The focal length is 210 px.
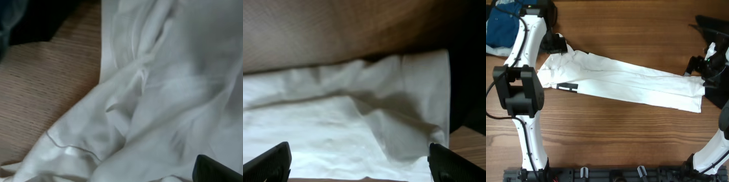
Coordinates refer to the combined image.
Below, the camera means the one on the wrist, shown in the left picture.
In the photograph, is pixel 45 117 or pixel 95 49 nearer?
pixel 95 49

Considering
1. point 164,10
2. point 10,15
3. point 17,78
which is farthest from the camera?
point 17,78

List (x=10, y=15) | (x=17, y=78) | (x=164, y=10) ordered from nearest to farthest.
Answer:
(x=10, y=15) → (x=164, y=10) → (x=17, y=78)

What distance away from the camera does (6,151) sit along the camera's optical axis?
18.2cm

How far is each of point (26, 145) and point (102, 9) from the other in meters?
0.13

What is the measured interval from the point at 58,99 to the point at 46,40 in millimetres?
54

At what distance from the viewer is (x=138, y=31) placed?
14.0cm

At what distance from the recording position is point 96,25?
0.462ft

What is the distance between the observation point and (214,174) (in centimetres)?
8.5

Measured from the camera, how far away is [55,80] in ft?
0.51

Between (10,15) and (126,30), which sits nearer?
(10,15)

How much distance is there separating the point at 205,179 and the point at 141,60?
0.264ft

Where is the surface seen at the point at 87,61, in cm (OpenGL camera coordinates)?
(-2.5, 2.1, -15.0)

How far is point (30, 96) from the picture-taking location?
0.16m

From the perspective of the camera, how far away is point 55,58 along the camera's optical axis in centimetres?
14.9

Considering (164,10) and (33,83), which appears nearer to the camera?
(164,10)

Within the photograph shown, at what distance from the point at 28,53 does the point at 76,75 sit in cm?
3.9

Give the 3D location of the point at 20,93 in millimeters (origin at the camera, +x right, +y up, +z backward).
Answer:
(-81, -2, -160)

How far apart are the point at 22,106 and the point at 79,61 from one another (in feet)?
0.21

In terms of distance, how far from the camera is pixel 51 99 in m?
0.16

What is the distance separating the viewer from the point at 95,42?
0.477ft

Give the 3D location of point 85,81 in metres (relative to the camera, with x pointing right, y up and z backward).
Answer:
(-0.028, 0.007, -0.156)

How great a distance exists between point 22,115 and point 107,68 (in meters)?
0.08
